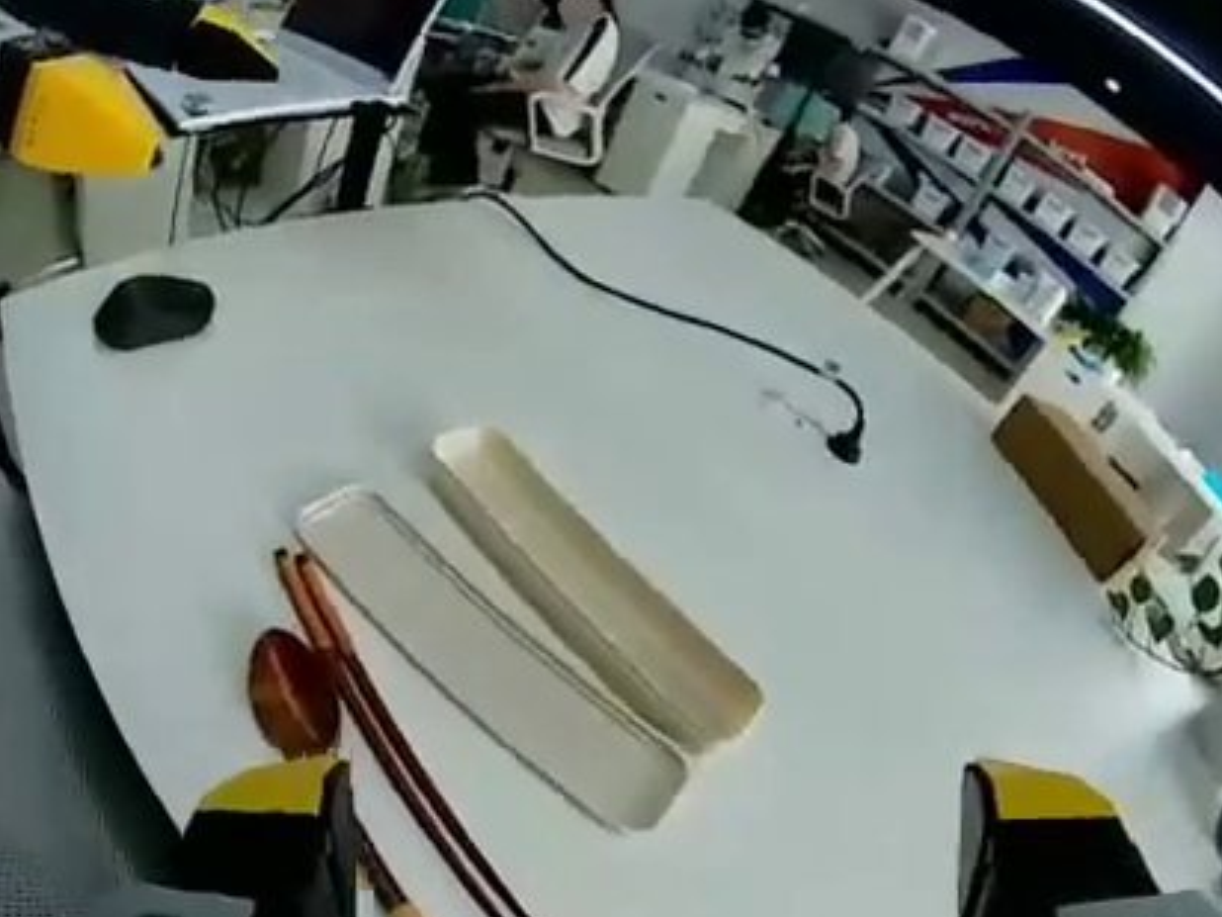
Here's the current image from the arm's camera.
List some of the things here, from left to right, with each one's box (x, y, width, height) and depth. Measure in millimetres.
- black computer mouse: [95, 273, 122, 77]; 332 mm
- white rectangular tray: [300, 487, 391, 344]; 287 mm
- white rectangular tray: [433, 427, 329, 327]; 349 mm
- white office chair: [777, 163, 110, 95]; 4503 mm
- cardboard box: [994, 398, 160, 184]; 696 mm
- green potted plant: [1059, 297, 98, 89]; 2586 mm

